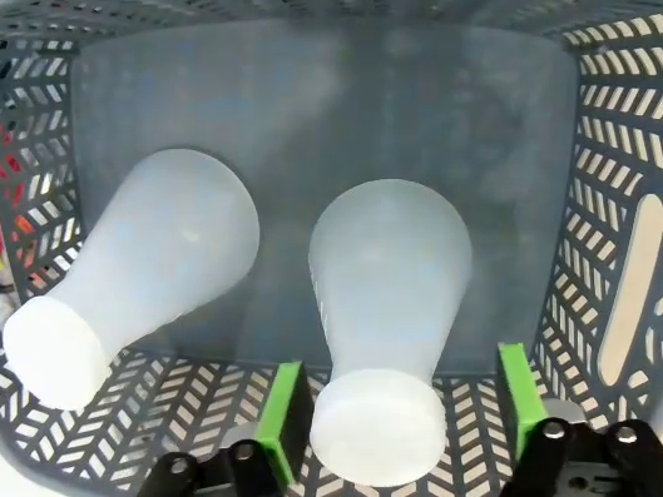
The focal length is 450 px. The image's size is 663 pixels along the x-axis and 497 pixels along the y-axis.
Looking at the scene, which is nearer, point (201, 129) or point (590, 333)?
point (590, 333)

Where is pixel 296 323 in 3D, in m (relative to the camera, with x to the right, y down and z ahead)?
(-0.021, 0.044, 0.265)

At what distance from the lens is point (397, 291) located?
0.158 m

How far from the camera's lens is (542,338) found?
24.5cm

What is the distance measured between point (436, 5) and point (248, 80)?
102 millimetres

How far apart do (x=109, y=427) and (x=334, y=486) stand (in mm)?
131

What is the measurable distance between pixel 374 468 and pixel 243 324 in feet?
0.542

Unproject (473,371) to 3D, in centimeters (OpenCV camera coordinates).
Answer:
(8.8, 7.7, 26.7)

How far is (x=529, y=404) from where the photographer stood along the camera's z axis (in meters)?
0.107

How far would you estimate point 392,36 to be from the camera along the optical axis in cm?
20.1

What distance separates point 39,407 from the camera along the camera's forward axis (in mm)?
213

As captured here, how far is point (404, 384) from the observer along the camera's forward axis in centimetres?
11.7

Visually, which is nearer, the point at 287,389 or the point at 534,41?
the point at 287,389

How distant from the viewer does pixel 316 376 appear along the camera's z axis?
27.4cm

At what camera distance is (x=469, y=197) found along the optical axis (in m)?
0.225

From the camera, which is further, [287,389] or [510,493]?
[287,389]

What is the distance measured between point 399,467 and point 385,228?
10.3 centimetres
